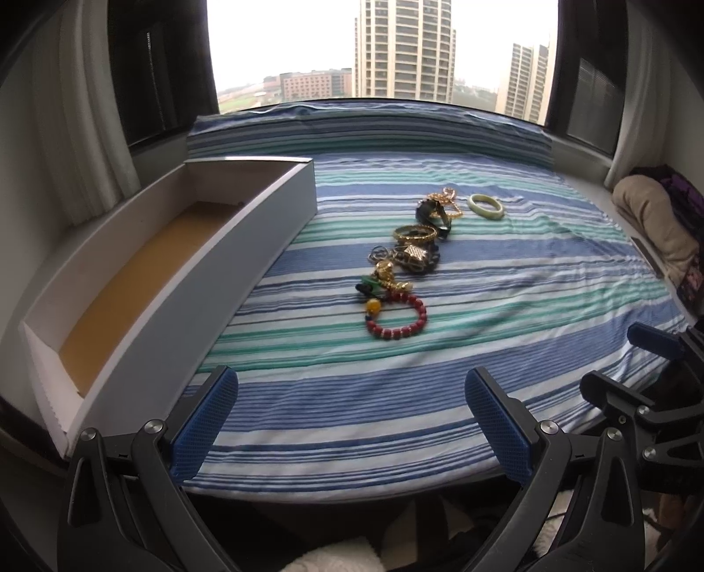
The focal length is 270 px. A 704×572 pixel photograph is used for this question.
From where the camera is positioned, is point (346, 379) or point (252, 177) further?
point (252, 177)

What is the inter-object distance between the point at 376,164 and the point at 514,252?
1.283 feet

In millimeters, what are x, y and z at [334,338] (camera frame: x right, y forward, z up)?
(-17, 293, -51)

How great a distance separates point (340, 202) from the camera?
0.485m

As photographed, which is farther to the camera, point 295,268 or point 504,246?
point 504,246

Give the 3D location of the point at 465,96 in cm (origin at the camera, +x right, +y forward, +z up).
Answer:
(41.6, 72.4, 70.0)

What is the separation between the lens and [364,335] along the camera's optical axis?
294mm

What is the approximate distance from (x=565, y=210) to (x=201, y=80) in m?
1.131

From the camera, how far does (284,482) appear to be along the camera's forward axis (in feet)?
0.615

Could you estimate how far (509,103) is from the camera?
0.727 m

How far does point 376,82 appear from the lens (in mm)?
698

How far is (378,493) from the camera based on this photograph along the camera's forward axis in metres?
0.184

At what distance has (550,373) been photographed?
0.245 metres

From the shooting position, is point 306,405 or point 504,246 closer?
point 306,405

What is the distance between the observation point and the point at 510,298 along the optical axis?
0.325 metres

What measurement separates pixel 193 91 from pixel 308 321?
2.862ft

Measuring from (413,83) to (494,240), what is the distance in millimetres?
678

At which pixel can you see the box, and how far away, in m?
(132, 282), 0.355 m
